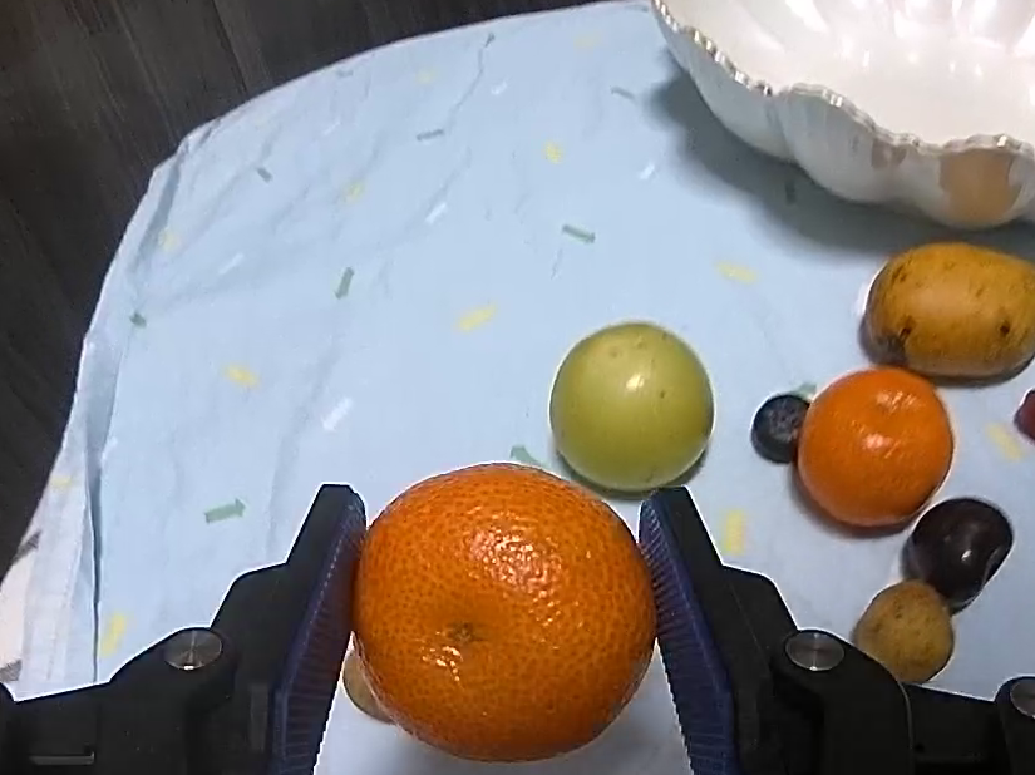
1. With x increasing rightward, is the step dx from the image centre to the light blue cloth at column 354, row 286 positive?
no
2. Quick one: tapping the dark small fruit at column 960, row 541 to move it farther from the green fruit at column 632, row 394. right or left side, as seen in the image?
left
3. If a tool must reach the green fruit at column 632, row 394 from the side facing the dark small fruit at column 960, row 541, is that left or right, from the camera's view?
right
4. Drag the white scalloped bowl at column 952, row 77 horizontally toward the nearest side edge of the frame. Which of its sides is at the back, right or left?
left
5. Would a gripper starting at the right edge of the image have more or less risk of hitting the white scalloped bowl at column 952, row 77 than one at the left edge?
more
